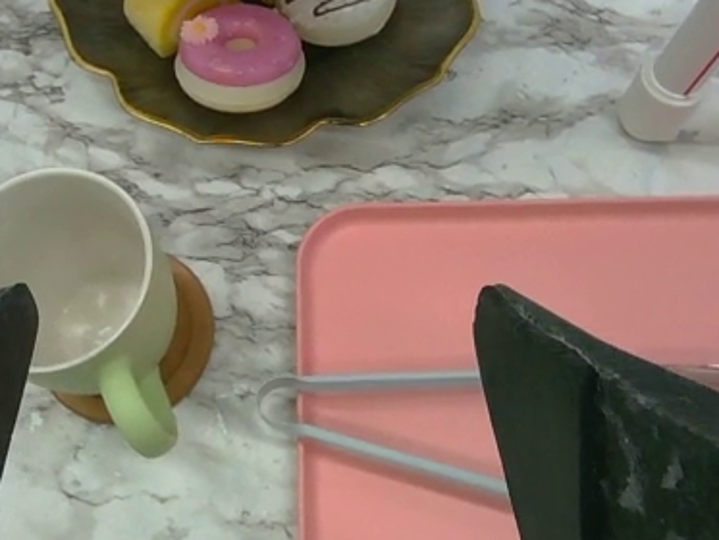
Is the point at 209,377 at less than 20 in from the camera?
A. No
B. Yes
B
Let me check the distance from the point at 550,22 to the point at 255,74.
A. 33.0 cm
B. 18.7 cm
B
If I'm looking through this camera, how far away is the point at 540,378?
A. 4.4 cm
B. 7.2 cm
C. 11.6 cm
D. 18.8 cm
C
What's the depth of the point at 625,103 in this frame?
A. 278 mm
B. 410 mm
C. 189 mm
B
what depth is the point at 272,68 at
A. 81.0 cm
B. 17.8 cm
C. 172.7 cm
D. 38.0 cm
D
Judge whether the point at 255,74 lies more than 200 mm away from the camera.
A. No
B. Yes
B
